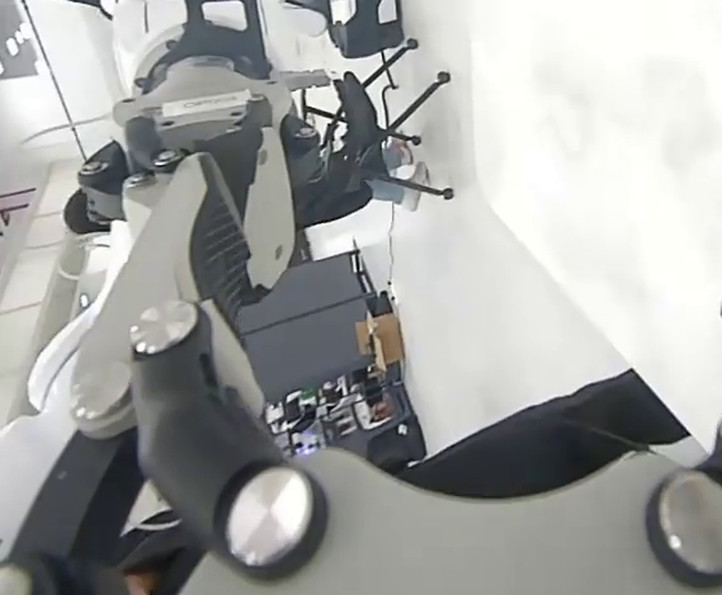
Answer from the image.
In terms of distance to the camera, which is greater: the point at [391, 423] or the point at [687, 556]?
the point at [391, 423]

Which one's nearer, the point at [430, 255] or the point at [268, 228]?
the point at [268, 228]

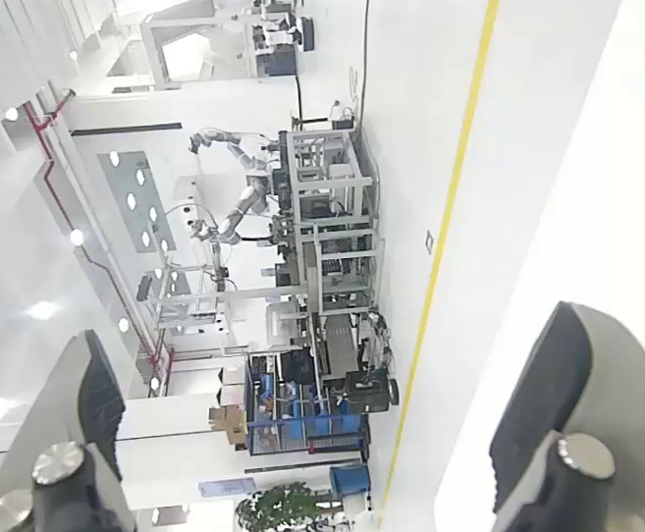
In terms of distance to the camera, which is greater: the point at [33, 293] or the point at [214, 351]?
the point at [214, 351]

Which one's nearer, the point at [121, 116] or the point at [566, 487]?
the point at [566, 487]

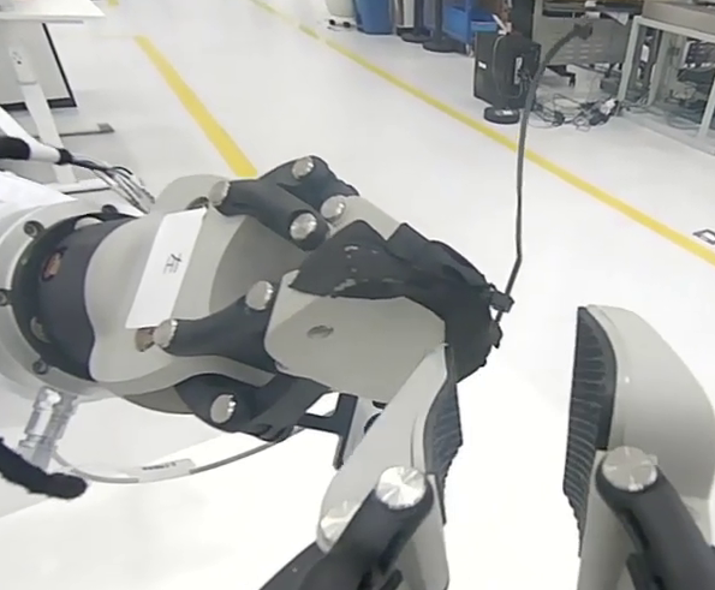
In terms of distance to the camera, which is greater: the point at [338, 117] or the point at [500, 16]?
the point at [500, 16]

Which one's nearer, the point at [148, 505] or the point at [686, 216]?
the point at [148, 505]

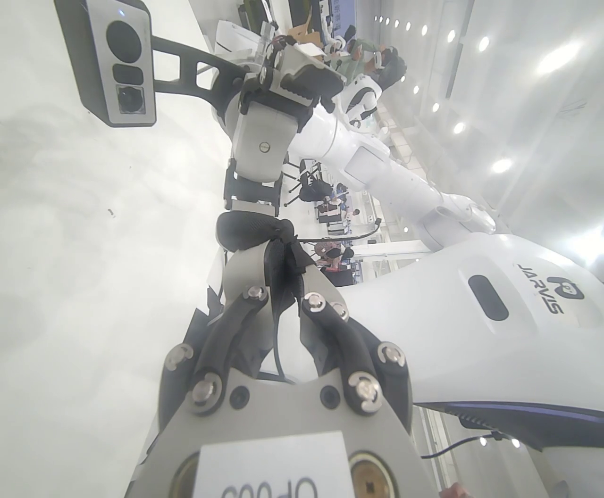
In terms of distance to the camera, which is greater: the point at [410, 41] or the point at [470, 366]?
the point at [410, 41]

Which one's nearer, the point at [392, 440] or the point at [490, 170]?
the point at [392, 440]

